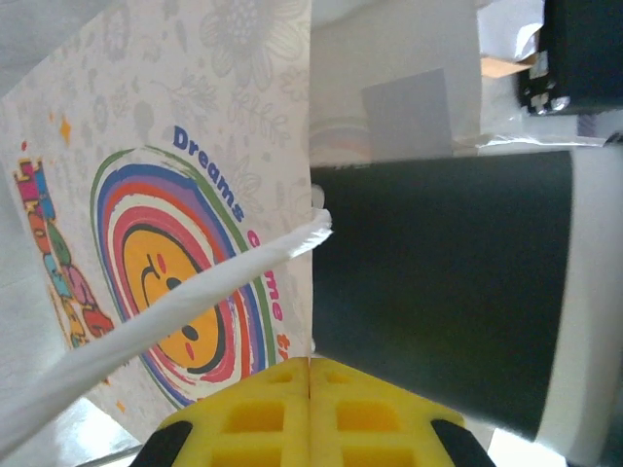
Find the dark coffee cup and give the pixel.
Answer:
(438, 292)

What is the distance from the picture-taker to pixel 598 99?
1.800ft

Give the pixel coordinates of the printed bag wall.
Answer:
[185, 263]

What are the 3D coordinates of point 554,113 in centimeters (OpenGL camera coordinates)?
(35.7, 17.4, -54.3)

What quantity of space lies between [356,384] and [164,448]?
0.036 meters

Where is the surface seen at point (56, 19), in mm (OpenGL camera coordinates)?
(-206, 178, -313)

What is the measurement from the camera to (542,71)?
1.716 feet

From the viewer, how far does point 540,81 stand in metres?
0.528

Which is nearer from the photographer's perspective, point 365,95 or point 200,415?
point 200,415

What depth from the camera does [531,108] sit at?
55.0 centimetres

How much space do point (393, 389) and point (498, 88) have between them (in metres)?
0.598

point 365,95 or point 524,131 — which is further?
point 524,131

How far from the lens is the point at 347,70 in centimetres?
36.4

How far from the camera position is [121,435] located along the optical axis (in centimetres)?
35.6

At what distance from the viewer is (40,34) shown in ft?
1.013

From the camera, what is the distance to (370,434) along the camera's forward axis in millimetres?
59

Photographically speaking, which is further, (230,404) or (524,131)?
(524,131)

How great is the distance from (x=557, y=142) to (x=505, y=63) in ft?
0.733

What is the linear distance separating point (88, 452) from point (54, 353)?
3.92 inches
